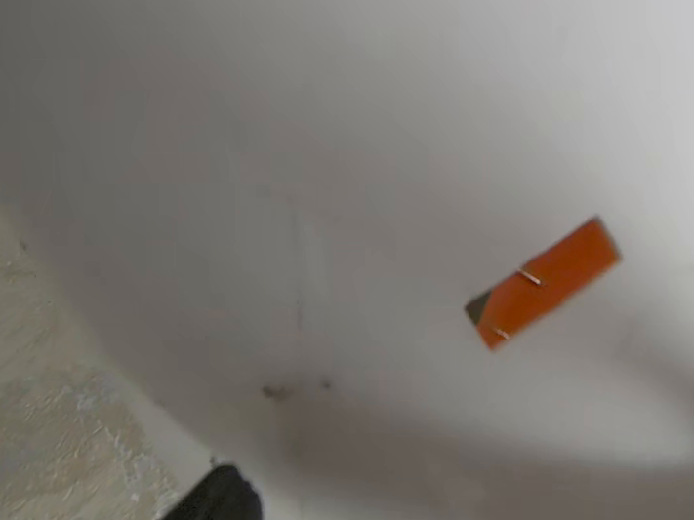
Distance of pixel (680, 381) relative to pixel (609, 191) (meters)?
~0.027 meters.

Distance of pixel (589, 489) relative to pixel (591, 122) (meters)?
~0.047 meters.

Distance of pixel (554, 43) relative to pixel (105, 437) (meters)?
~0.266 meters.

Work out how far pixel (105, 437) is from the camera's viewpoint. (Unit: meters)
~0.308 meters.

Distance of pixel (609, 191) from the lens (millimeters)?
~87 millimeters.

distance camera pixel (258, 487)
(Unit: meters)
~0.109 meters.

